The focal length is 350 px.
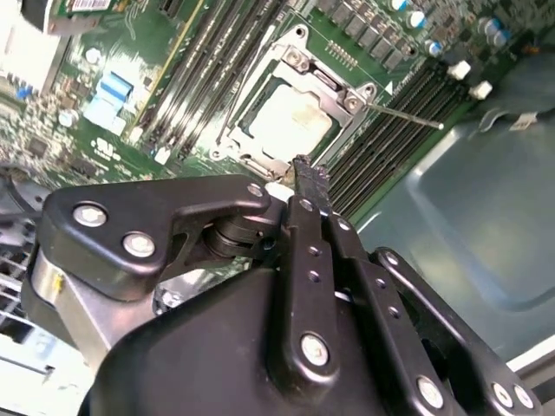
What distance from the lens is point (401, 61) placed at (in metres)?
0.209

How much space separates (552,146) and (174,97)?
208mm

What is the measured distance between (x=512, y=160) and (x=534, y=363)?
0.107 m

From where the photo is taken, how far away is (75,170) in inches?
9.52

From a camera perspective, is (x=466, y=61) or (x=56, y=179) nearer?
(x=466, y=61)

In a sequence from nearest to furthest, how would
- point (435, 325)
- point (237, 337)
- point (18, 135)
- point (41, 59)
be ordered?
point (237, 337) → point (435, 325) → point (41, 59) → point (18, 135)

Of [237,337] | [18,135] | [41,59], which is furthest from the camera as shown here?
[18,135]

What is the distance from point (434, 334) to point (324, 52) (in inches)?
6.65

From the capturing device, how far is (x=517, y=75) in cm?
20.6

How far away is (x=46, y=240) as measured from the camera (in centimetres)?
6.8

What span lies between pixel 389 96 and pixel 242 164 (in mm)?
106

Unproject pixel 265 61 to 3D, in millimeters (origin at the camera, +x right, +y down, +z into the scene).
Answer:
(-6, -87, 206)

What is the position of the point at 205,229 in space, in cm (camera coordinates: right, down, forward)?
(-2.2, 0.7, 10.9)

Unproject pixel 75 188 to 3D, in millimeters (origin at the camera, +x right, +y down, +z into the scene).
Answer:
(-44, -4, 75)

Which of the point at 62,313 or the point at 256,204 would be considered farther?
the point at 256,204

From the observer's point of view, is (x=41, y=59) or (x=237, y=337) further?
(x=41, y=59)

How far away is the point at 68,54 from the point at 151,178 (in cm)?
9.0

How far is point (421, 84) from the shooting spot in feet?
0.706

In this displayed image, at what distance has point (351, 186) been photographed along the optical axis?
0.824 feet

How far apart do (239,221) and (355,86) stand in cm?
14.8

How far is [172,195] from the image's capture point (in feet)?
0.295

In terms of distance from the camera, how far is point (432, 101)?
0.720 ft

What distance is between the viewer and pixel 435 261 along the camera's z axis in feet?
0.619
